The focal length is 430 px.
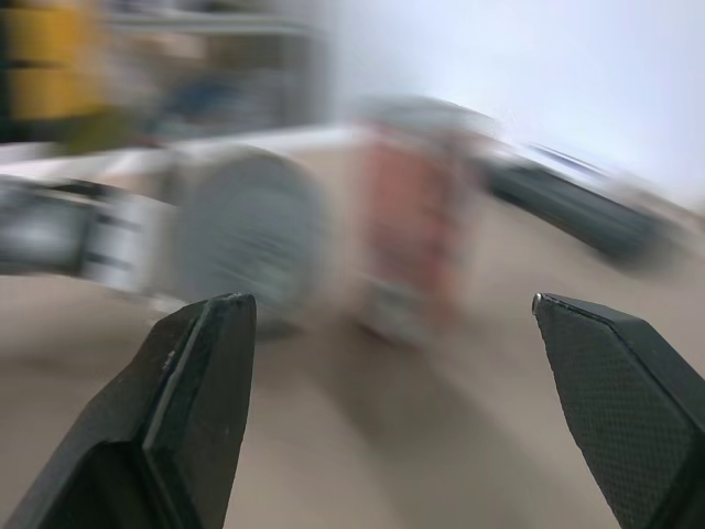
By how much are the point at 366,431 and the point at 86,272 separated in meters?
0.172

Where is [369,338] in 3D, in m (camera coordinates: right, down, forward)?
(0.010, 0.049, 0.298)

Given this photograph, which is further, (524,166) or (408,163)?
(524,166)

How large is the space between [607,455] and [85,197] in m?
0.254

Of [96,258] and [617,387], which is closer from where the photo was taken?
[617,387]

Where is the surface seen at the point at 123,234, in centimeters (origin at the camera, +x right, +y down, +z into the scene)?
(-11.8, -1.8, 21.9)

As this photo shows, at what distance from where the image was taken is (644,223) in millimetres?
401

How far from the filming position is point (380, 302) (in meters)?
0.278

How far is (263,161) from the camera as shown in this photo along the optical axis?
0.222 meters

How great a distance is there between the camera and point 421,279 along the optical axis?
0.260m

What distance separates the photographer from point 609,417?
2.89 inches

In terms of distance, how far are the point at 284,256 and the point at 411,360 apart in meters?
0.108

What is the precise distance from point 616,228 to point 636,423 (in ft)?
1.260

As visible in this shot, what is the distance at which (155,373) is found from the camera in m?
0.062

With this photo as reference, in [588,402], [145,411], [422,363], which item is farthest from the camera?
[422,363]

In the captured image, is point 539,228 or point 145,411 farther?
point 539,228

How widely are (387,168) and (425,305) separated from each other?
0.091 metres

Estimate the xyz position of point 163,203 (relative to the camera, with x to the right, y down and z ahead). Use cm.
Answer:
(-9.6, -3.3, 21.4)

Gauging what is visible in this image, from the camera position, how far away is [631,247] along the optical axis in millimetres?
376

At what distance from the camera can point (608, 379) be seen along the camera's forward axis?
0.074m

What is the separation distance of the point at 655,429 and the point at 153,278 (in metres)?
0.218

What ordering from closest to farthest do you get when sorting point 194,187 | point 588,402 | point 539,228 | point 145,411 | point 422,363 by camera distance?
1. point 145,411
2. point 588,402
3. point 194,187
4. point 422,363
5. point 539,228

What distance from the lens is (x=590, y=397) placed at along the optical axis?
0.261 ft
